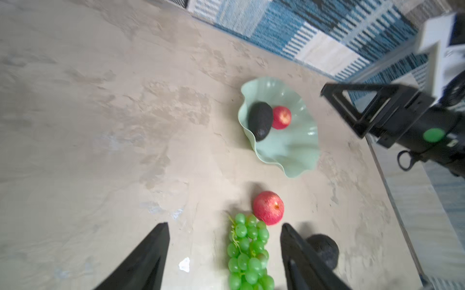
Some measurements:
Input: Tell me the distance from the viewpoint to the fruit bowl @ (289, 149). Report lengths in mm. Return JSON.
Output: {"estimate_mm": 418}
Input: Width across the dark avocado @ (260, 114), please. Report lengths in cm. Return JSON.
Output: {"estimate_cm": 5.7}
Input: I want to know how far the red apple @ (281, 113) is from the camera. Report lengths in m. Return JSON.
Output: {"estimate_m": 0.398}
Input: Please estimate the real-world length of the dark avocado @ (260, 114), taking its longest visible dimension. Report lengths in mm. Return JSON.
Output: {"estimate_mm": 85}
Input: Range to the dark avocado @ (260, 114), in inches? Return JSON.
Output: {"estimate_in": 14.4}
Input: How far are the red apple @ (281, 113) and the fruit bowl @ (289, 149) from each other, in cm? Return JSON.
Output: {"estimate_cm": 9.1}
